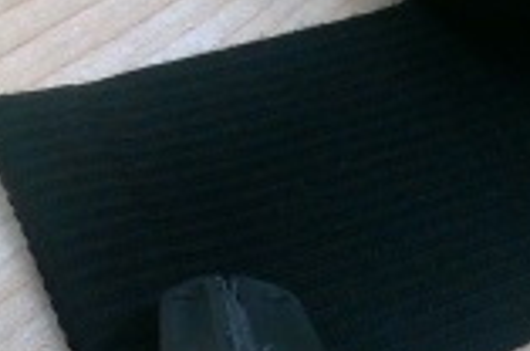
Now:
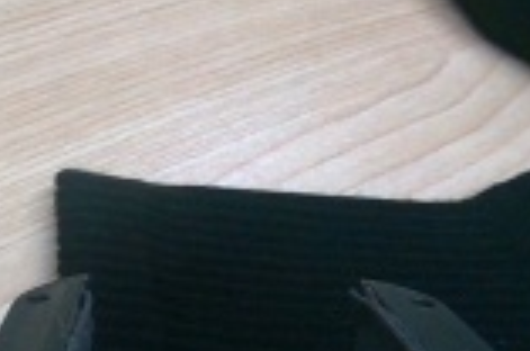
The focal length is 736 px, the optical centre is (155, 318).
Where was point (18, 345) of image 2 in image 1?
on the gripper
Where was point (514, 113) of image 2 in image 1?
out of view
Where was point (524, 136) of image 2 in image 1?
out of view
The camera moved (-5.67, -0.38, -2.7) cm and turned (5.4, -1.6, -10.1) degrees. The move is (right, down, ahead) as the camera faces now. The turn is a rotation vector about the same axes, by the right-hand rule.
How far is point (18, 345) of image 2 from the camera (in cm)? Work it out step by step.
Match in image 1: it moves with the camera, so can't triangulate
Depth: about 8.0 cm
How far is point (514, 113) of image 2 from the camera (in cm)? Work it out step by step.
Match in image 1: out of view, so can't triangulate
Depth: about 18.9 cm
